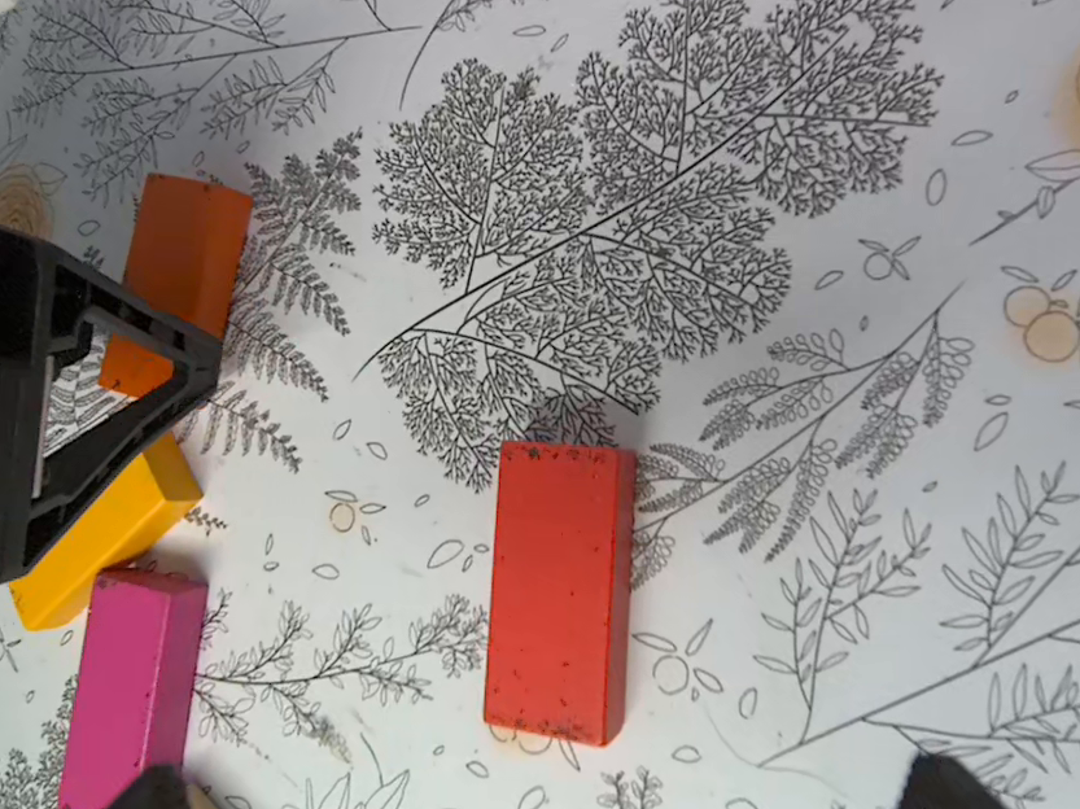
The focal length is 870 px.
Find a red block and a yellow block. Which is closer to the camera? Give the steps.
Red block: at (567, 488), depth ≈ 19.9 cm
Yellow block: at (152, 493), depth ≈ 24.1 cm
Depths: 19.9 < 24.1
Answer: red block
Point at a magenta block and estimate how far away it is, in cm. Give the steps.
Position in the image: (152, 607)
Endpoints: (78, 689), (189, 707)
Size in pixels = √((189 - 78)² + (707 - 689)²) = 112 px
Physical size ≈ 3.1 cm
Distance = focal length · physical size / size in pixels = 870 · 3.1 / 112 = 24.1 cm
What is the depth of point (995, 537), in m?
0.18
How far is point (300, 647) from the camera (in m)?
0.23
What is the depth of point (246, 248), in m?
0.26
